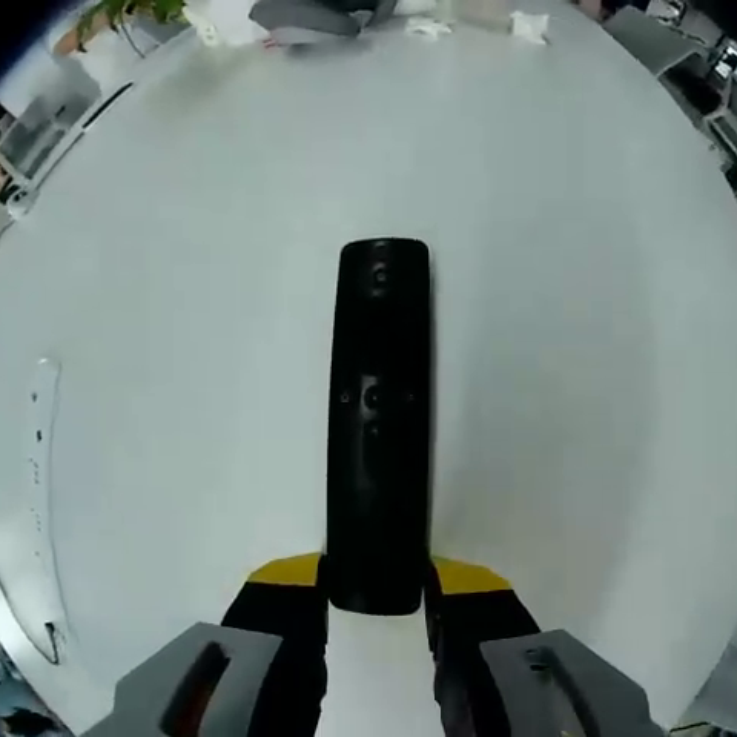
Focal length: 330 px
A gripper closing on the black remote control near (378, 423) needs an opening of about 36 mm.
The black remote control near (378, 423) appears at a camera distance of 111 mm.
